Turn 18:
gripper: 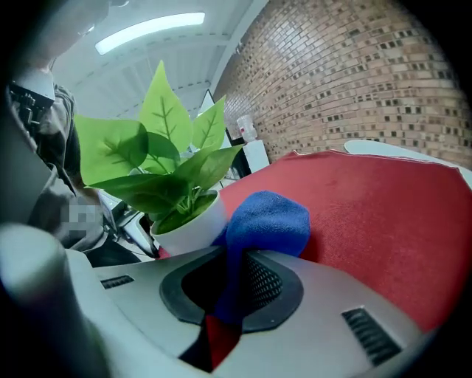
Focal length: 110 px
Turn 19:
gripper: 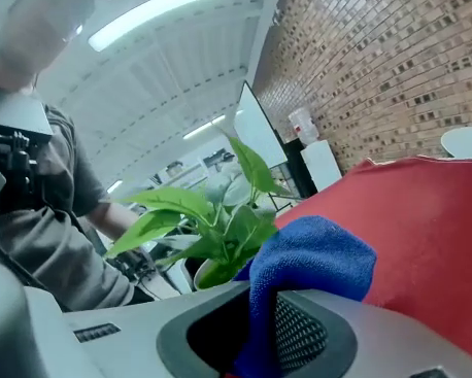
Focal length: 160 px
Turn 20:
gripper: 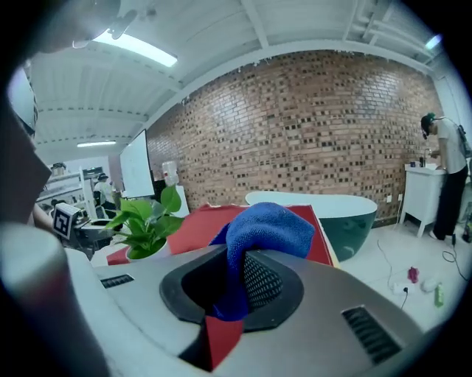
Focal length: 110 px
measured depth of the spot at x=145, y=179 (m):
1.57
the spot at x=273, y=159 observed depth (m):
1.55
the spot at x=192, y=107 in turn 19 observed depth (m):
4.50
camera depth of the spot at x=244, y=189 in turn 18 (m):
0.40
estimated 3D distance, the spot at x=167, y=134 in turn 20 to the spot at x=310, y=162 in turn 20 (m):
3.13
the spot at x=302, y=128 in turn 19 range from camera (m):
2.07
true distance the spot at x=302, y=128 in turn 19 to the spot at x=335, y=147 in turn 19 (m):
0.57
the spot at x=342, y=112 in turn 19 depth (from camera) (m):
1.56
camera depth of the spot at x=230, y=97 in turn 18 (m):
2.38
